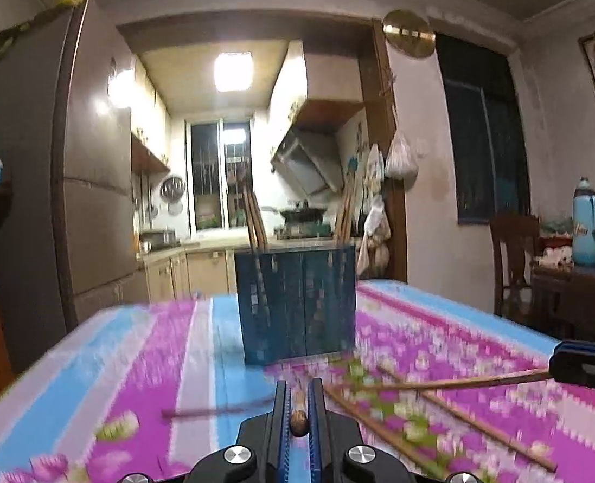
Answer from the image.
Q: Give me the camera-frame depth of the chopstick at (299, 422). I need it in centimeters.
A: It's about 10.5 centimeters away.
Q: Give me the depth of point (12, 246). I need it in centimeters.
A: It's about 75.8 centimeters away.
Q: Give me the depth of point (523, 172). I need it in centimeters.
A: It's about 202.0 centimeters away.
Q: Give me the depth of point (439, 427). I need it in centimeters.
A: It's about 22.5 centimeters away.
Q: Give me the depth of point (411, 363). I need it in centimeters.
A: It's about 36.0 centimeters away.
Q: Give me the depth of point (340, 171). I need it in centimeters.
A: It's about 254.7 centimeters away.
